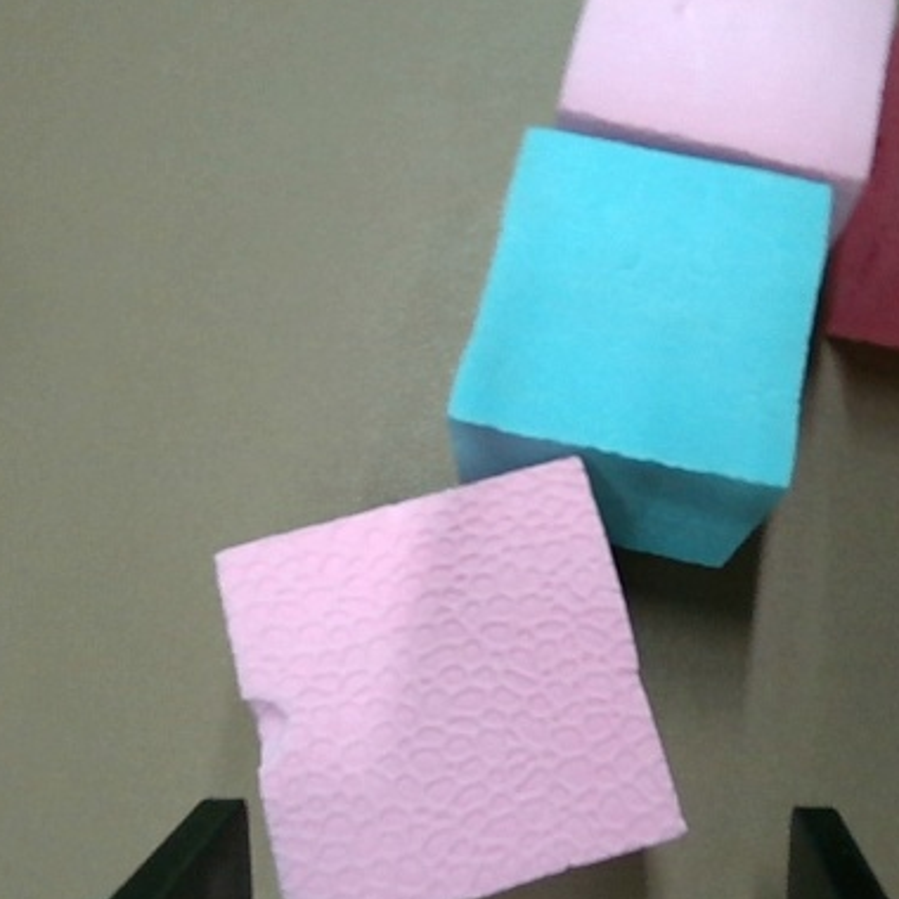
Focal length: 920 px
To grasp the light-blue block at (637, 344), the jaws have to slide right.
The left/right displacement of the pink block at (443, 691) relative to the tool tip is 1.0cm to the left.
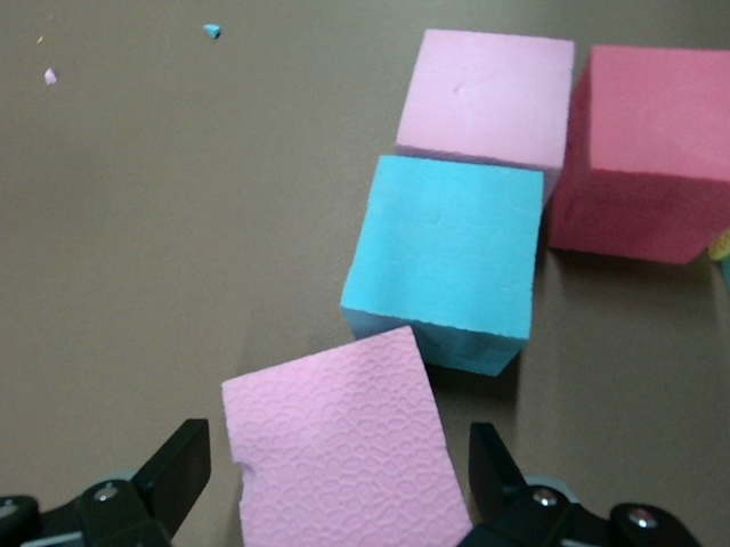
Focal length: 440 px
To grasp the light-blue block at (445, 261), the jaws have to slide right.
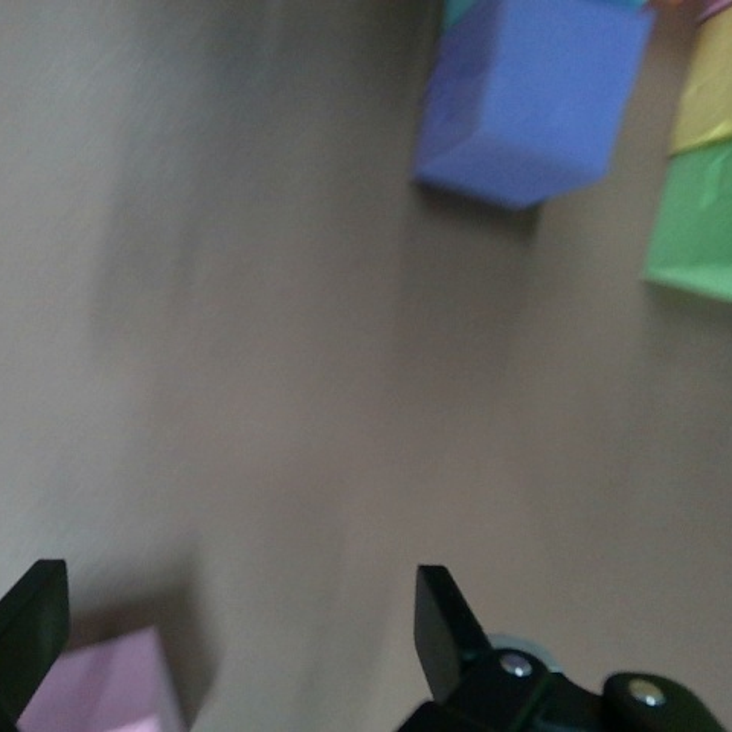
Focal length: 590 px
To grasp the matte light-blue foam cube at (531, 83), the jaws have to slide right.
